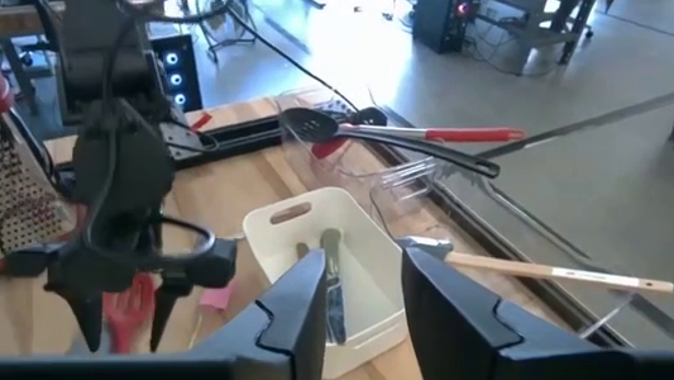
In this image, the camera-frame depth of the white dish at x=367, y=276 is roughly 51.0 cm.
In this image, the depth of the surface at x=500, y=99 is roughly 281.1 cm.
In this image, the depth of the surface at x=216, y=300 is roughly 47.1 cm.
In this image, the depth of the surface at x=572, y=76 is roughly 316.9 cm.
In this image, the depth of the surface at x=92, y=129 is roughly 27.0 cm.
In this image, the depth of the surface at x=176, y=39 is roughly 216.0 cm.
